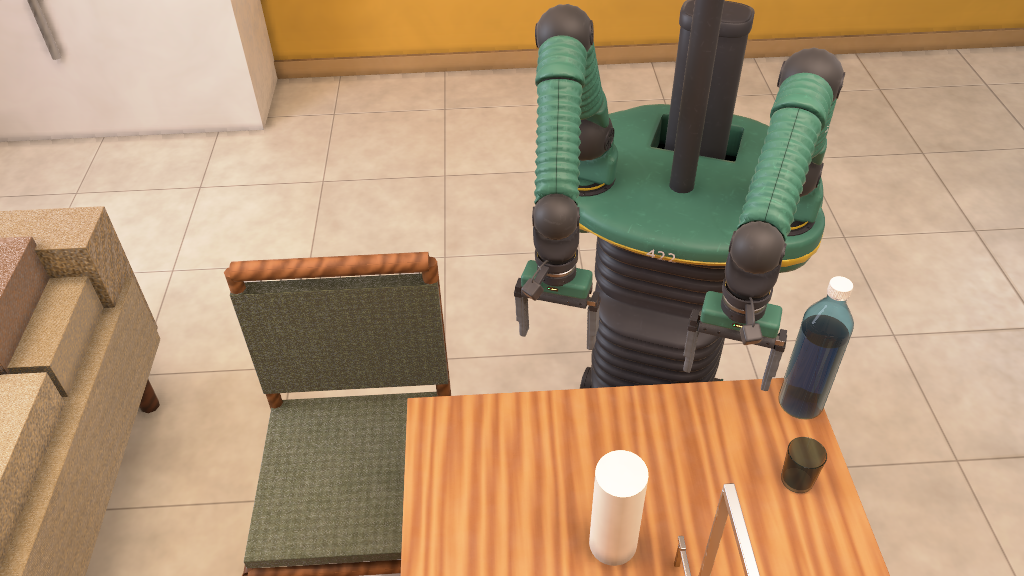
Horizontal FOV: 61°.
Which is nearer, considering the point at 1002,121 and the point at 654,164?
the point at 654,164

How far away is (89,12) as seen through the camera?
3.412m

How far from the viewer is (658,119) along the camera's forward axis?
6.279 ft

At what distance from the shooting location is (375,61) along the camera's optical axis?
161.56 inches

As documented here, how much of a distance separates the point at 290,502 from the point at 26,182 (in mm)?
2404

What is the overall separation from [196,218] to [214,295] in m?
0.467

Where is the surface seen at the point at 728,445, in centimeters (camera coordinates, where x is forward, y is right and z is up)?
(170.0, 42.5, -30.9)

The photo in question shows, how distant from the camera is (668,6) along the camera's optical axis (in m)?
4.013

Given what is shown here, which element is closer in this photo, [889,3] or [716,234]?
[716,234]

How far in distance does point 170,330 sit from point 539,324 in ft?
4.151

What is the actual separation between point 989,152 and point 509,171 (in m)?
2.010

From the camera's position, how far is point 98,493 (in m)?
2.175

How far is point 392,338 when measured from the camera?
199.3 centimetres

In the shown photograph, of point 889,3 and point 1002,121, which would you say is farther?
point 889,3

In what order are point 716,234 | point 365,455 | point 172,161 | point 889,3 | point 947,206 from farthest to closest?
point 889,3, point 172,161, point 947,206, point 365,455, point 716,234

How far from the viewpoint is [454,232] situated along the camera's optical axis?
10.862 feet

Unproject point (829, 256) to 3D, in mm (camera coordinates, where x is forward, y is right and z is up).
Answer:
(3178, 1166, 116)

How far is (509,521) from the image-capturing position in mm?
1588

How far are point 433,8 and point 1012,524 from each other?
9.958 ft

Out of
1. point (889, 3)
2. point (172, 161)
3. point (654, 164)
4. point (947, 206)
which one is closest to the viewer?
point (654, 164)

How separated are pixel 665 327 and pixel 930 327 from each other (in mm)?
1509

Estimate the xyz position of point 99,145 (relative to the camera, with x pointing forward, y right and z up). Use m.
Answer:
(3.768, -1.796, 0.621)

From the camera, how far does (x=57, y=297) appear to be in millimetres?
2232
